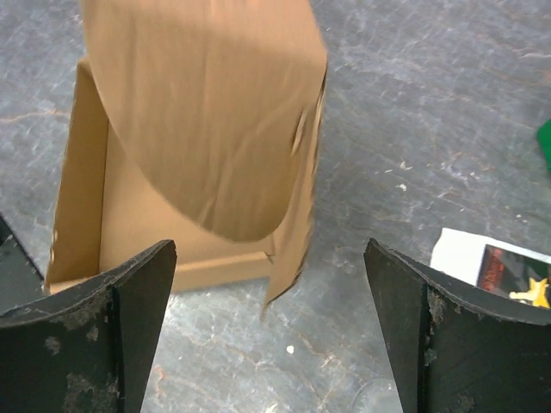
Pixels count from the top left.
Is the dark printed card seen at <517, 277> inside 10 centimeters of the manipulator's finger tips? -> No.
